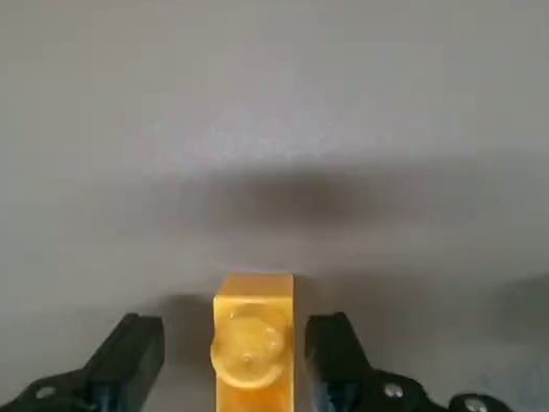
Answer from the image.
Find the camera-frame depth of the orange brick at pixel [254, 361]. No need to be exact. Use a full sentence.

Along the camera's viewing axis, the orange brick at pixel [254, 361] is 0.14 m out.

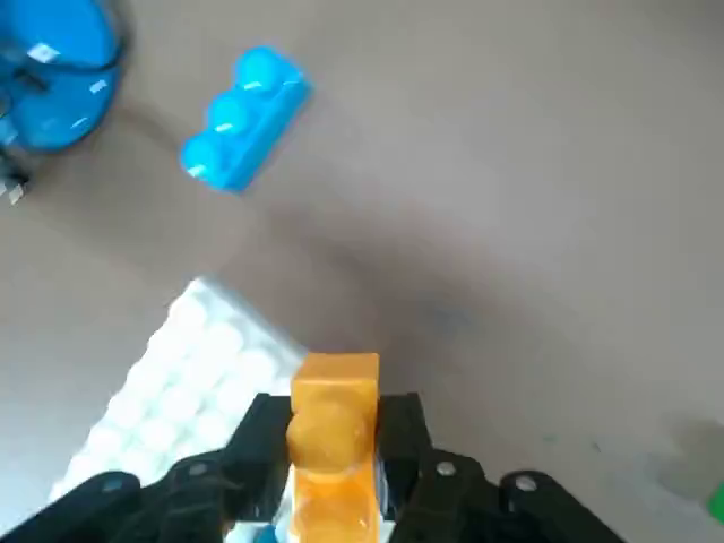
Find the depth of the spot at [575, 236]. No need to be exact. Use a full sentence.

Along the camera's viewing axis, the spot at [575, 236] is 0.31 m out.

